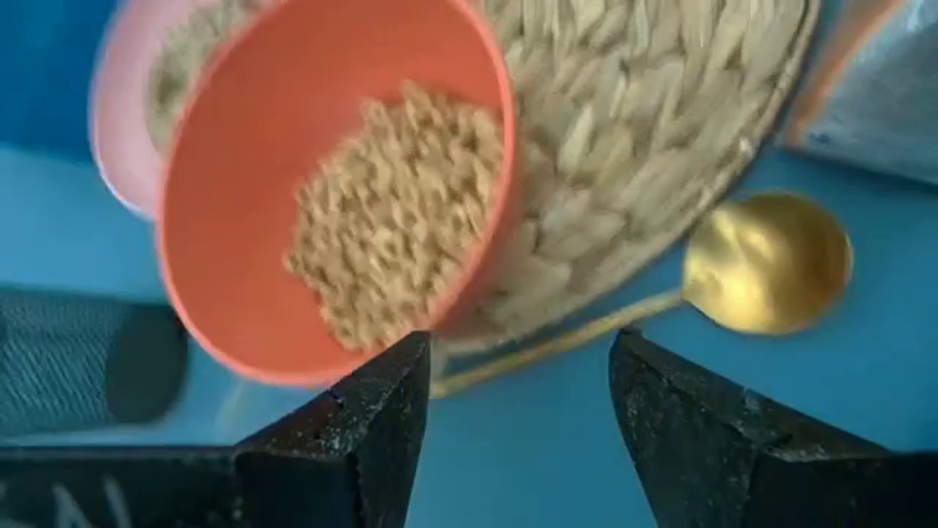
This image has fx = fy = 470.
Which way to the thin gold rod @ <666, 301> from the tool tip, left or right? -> Right
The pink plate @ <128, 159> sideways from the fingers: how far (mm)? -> Left: 227 mm
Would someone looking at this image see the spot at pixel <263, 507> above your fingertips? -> No
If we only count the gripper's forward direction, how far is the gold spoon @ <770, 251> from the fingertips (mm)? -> 55 mm
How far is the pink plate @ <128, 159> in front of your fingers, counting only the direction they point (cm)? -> 20.3 cm
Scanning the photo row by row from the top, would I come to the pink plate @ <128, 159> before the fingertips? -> Yes
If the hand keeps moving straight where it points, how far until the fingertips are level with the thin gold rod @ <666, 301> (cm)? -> 7.2 cm
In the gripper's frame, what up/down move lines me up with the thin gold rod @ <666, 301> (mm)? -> Down: 21 mm
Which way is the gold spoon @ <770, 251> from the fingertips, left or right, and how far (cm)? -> Right: 9.1 cm
